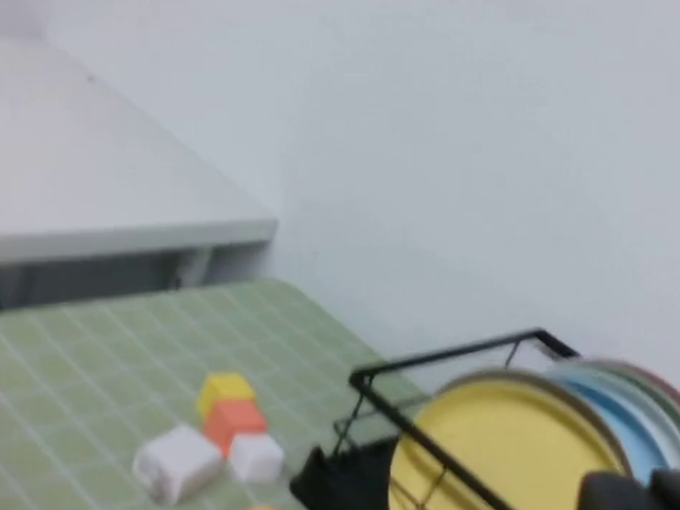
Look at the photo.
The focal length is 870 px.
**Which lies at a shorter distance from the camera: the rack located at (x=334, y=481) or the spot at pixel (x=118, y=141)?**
The rack located at (x=334, y=481)

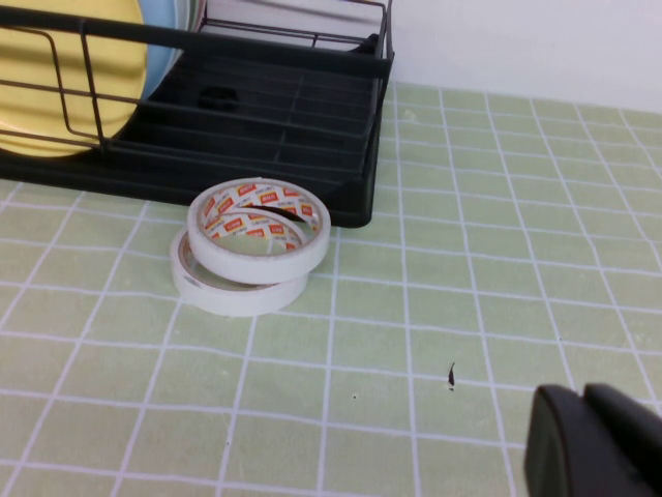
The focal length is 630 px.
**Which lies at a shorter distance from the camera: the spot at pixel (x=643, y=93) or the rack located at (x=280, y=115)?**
The rack located at (x=280, y=115)

